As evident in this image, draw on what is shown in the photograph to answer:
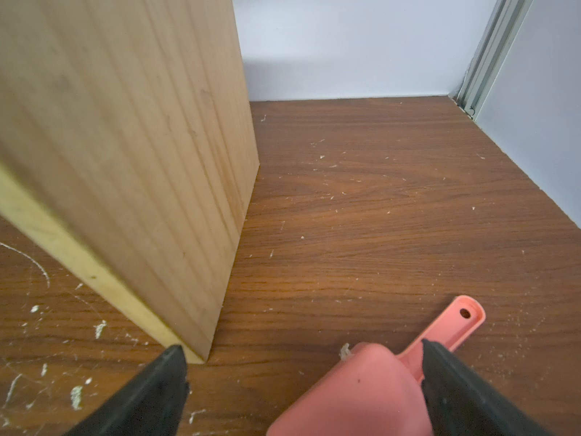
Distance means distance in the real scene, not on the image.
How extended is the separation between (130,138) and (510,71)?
541mm

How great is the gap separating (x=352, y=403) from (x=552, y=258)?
23.8cm

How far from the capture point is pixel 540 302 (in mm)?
194

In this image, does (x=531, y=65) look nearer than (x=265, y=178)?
No

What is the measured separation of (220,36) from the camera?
182 mm

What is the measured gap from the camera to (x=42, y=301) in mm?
193

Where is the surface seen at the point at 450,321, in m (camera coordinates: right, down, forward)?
(0.116, 0.070, 0.178)

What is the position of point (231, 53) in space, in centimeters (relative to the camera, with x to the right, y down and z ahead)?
(-4.9, -12.9, 20.5)

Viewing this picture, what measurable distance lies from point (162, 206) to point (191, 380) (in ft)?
0.352

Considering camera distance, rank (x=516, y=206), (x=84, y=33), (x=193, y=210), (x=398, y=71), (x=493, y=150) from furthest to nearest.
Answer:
(x=398, y=71) > (x=493, y=150) > (x=516, y=206) > (x=193, y=210) > (x=84, y=33)

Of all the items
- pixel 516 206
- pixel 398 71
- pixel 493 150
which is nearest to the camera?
pixel 516 206

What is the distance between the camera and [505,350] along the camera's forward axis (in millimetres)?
169

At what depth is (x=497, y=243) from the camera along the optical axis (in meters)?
0.234

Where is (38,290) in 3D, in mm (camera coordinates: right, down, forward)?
(-208, 56, 200)

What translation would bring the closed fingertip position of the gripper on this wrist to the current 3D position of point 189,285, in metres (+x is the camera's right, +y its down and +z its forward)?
(-0.059, -0.015, 0.046)

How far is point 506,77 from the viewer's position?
39.8 centimetres

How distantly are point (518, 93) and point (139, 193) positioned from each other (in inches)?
20.79

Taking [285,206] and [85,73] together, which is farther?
[285,206]

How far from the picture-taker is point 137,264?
10.0 cm

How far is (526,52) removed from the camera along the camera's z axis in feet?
1.191

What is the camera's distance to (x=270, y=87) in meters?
0.427

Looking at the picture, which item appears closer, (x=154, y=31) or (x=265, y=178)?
(x=154, y=31)

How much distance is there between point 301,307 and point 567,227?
28.3cm

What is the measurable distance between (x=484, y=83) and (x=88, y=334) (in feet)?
2.051

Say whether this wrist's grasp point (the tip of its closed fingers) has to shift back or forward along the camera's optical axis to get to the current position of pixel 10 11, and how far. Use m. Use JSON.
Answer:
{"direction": "back", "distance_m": 0.036}

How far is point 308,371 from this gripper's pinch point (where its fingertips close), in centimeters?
7.7

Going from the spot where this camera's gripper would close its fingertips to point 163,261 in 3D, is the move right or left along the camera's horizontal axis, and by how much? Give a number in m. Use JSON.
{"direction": "left", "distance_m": 0.062}
